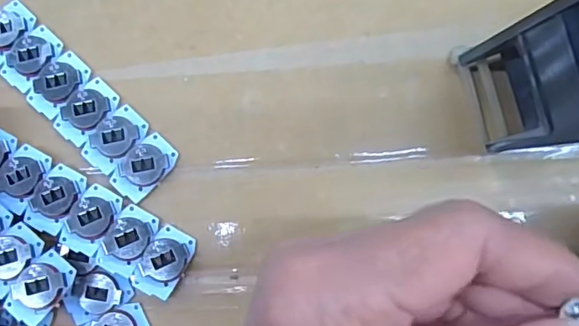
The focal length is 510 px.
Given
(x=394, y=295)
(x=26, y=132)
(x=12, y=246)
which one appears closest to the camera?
(x=394, y=295)

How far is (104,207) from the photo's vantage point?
0.207m

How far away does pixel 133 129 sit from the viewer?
0.708ft

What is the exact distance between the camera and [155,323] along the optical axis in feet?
0.682

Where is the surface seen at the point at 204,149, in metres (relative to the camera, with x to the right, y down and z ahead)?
(-0.037, -0.006, 0.221)

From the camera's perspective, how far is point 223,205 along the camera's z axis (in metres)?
0.217

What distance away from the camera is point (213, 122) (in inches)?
8.79

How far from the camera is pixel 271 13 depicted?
230mm

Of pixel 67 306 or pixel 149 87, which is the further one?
pixel 149 87

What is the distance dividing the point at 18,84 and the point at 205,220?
0.344 ft

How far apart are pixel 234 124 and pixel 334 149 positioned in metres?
0.043

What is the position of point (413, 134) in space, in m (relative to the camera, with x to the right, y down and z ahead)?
(0.047, -0.010, 0.226)

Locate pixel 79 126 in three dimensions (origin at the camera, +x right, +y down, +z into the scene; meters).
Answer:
(-0.092, -0.017, 0.215)

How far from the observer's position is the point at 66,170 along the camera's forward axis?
8.30 inches

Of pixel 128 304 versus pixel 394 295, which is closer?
pixel 394 295

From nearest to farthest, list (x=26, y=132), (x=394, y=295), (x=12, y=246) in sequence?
(x=394, y=295)
(x=12, y=246)
(x=26, y=132)

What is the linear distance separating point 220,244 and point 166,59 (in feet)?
0.277

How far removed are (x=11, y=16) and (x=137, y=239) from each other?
11.7cm

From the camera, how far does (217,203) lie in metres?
0.218

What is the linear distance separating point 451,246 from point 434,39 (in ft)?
0.378

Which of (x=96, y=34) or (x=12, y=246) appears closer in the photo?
(x=12, y=246)

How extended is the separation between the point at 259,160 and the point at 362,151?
0.042 metres

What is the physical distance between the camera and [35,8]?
225 mm
